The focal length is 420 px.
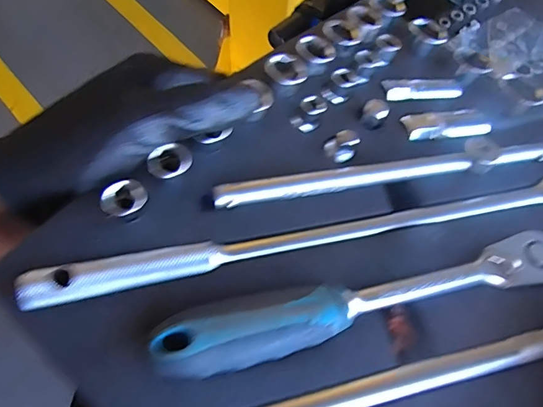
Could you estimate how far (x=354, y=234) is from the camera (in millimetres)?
258

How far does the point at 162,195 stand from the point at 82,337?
8.5cm

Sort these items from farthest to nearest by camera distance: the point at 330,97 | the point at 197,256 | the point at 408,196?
the point at 330,97
the point at 408,196
the point at 197,256

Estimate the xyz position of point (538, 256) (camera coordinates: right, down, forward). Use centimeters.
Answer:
(15.9, 3.2, 26.1)

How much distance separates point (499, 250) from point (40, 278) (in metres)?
0.258

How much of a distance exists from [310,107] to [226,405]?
18.1cm

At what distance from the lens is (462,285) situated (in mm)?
246

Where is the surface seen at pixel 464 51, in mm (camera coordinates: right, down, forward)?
(160, -126, 360)

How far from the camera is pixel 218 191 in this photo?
238mm

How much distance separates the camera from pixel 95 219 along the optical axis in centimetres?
22.6

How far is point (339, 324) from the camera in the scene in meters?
0.222

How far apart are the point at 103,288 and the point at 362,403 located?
0.146 meters

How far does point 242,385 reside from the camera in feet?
0.691

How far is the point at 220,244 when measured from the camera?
9.31 inches

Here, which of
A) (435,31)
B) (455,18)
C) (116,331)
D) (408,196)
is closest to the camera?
(116,331)

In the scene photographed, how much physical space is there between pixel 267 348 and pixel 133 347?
6.6 cm

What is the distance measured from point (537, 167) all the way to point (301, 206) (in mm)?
179

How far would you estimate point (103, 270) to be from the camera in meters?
0.218

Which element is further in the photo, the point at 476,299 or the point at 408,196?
the point at 408,196

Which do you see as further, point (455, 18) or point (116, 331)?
point (455, 18)

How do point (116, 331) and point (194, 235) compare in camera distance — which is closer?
point (116, 331)

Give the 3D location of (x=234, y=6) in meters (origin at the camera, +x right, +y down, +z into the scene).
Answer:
(-0.132, -0.692, 1.472)

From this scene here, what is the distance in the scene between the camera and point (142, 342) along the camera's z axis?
20.3cm
